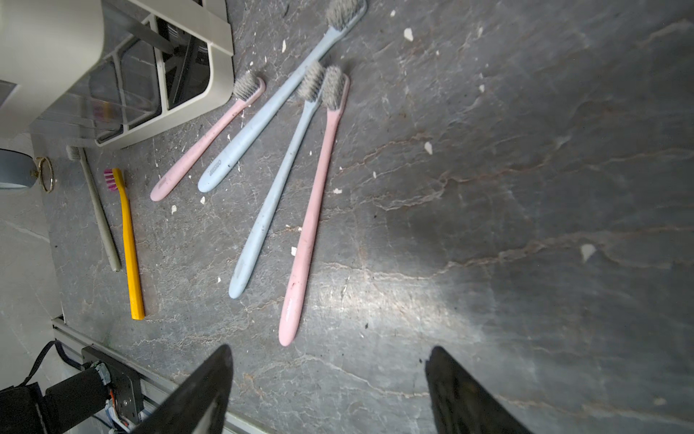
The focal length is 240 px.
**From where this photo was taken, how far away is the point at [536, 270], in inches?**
4.5 in

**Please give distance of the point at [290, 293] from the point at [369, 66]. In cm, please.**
14.9 cm

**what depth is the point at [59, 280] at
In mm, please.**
491 mm

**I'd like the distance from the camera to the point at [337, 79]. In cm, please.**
13.7 cm

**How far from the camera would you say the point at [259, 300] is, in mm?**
208 mm

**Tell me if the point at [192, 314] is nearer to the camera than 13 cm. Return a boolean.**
false

